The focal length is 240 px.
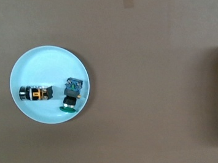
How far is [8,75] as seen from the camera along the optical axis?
0.602m

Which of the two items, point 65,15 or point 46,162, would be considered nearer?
point 65,15

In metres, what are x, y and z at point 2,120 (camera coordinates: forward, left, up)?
(0.619, 0.257, -0.095)

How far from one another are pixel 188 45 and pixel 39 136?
0.428 m

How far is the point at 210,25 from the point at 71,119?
1.334 feet

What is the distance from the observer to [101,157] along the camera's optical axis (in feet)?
1.992

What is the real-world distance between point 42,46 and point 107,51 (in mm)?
155

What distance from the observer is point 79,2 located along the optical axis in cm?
56.2

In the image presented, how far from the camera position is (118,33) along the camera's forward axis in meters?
0.562

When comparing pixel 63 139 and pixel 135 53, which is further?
pixel 63 139

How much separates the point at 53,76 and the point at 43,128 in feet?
0.437

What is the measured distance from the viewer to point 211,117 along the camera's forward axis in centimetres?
56.6

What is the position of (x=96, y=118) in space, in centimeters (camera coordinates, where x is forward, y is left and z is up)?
(59.5, 2.8, -9.1)

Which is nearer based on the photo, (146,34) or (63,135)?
(146,34)

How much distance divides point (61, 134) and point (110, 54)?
0.764 feet

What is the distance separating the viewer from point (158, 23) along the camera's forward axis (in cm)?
55.0

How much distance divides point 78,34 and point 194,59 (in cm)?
28.1

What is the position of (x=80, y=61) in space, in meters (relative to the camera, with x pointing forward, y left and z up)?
(0.580, 0.065, 0.049)

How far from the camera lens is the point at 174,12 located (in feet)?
1.781

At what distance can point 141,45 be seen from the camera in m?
0.560

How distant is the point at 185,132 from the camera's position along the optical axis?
1.896 ft
